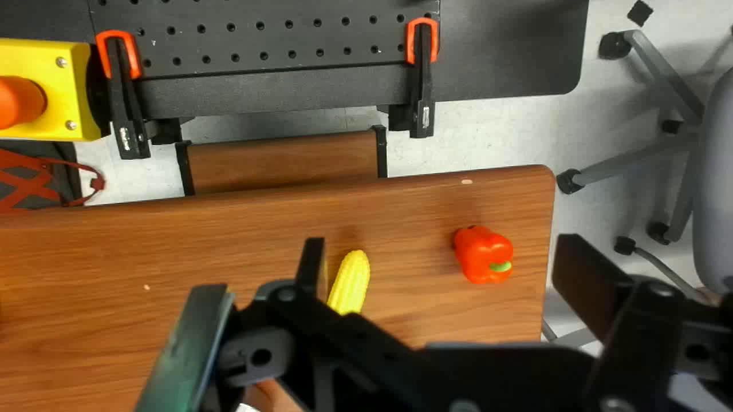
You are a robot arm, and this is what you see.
* **the red-orange pepper at pixel (484, 254) z-depth (cm):** 38.2
* **far object the surface at (98, 198) vs the black bench at pixel (509, 45):** surface at (98, 198)
* **estimated depth of the surface at (520, 157) (cm):** 127.3
* **direct distance the red-orange pepper at pixel (484, 254)–the surface at (173, 354) (cm):** 32.6
* **the surface at (98, 198) ↔ the surface at (520, 157) distance (cm):** 119.0
* **sensor-to-surface at (291, 236) distance (cm):** 39.7
* **sensor-to-surface at (480, 205) distance (cm):** 42.6
* **dist the surface at (149, 300) to the black bench at pixel (509, 45) (cm):** 43.8
